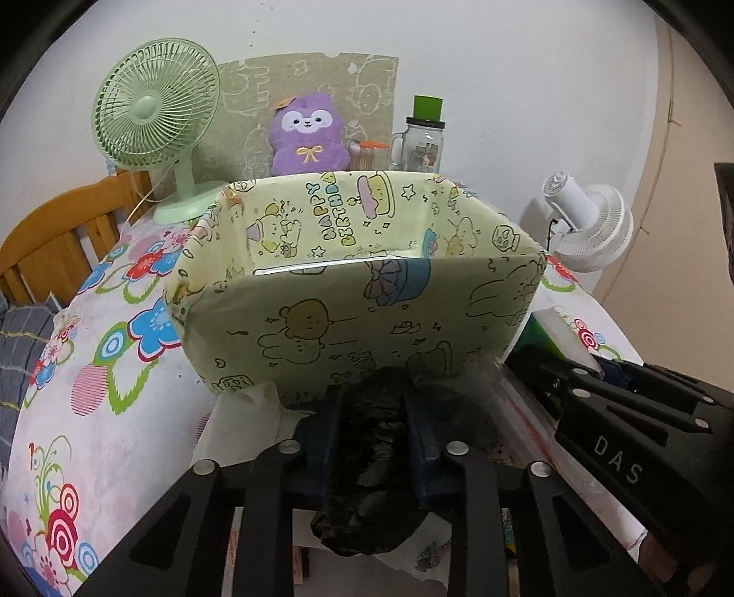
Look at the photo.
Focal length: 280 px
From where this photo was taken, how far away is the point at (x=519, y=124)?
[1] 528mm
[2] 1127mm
[1]
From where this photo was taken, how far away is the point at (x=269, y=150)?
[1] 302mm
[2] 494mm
[2]
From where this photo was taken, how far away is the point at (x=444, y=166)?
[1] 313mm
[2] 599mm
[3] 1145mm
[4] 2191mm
[2]
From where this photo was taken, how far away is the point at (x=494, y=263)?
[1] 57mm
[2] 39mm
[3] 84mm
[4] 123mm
[4]
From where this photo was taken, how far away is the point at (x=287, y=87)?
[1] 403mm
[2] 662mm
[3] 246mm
[1]
